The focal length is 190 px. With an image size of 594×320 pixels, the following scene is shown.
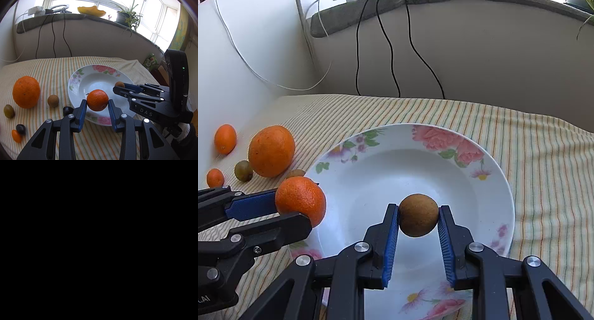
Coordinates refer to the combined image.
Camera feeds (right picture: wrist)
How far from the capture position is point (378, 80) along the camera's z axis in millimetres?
458

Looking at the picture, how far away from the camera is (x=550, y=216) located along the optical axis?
12.4 centimetres

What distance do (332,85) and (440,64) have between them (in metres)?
0.334

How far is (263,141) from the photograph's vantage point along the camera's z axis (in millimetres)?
194

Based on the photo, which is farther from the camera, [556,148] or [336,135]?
[336,135]

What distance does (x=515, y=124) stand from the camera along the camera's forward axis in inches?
8.23

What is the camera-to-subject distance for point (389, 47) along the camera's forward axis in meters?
0.382

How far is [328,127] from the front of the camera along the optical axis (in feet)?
0.918

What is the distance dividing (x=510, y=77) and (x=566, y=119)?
17.5 cm

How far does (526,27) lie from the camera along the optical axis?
23.4 centimetres

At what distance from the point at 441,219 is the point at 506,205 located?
0.171 feet

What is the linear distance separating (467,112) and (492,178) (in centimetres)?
14.0

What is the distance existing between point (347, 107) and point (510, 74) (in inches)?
12.93

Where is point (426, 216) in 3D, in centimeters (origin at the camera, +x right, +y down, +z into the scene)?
(1.7, 3.2, 10.4)

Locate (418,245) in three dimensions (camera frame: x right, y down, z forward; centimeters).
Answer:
(1.5, 6.5, 13.3)

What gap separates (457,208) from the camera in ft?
0.469

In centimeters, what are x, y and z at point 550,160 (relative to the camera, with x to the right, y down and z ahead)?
(16.8, 0.0, 16.2)

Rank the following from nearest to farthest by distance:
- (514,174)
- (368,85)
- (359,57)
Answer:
(514,174) → (359,57) → (368,85)

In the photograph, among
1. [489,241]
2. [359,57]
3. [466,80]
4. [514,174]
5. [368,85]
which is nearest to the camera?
[489,241]

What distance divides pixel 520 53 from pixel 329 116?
37.6 centimetres

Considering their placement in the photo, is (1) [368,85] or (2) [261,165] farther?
(1) [368,85]

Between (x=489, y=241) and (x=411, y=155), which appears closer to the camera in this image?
(x=489, y=241)

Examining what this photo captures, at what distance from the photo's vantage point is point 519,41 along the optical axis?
0.261 m
